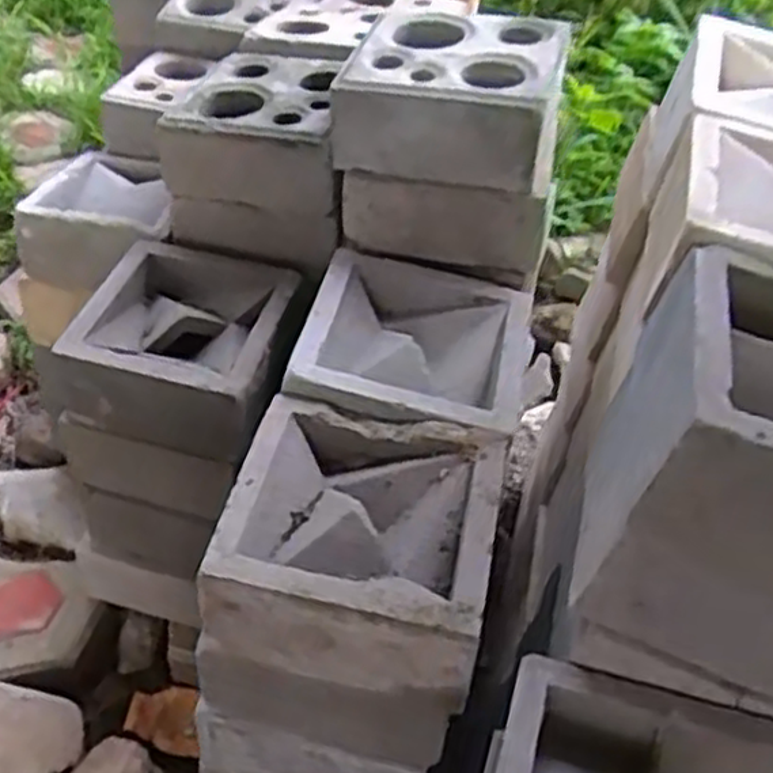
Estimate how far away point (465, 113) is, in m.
0.877
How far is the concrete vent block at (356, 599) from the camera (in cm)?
73.9
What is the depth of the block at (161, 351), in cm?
98.7
